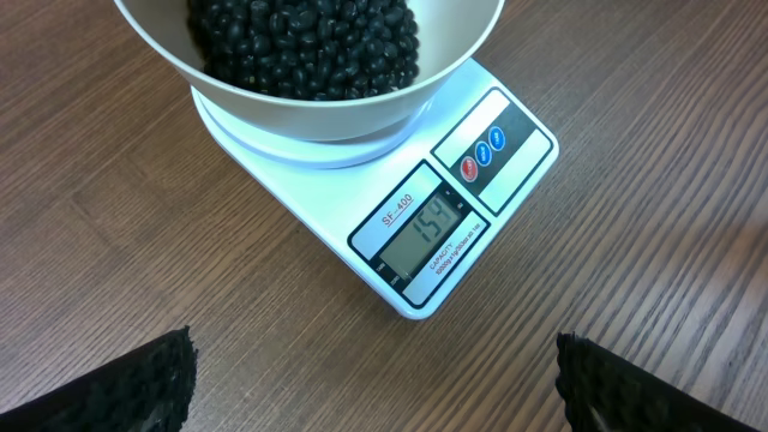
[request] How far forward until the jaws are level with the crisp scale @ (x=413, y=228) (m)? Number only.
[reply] 0.124
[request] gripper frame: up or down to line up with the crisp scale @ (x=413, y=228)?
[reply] down
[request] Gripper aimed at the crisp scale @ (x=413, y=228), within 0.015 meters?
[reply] no
